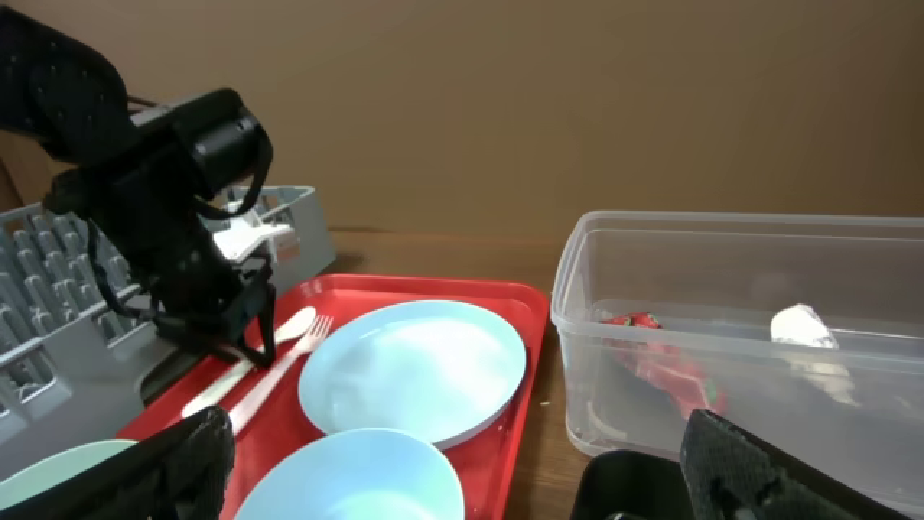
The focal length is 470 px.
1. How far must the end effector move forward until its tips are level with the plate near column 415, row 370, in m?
About 0.252 m.
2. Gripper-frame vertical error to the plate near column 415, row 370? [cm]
Down 18.2 cm.
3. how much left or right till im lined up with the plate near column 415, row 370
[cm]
Left 3.8 cm.
